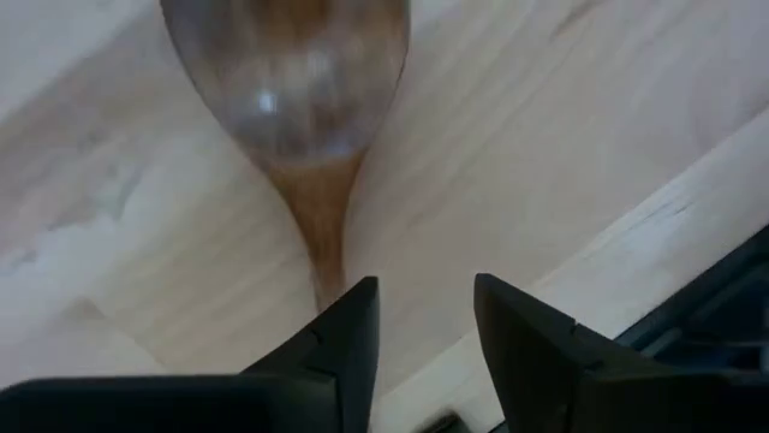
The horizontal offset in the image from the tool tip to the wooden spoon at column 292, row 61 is 1.3 inches left.
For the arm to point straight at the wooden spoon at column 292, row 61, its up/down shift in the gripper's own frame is 2.3 inches up.
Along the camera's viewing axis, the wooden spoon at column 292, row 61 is 3.8 inches out.
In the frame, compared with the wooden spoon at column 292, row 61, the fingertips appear lower.
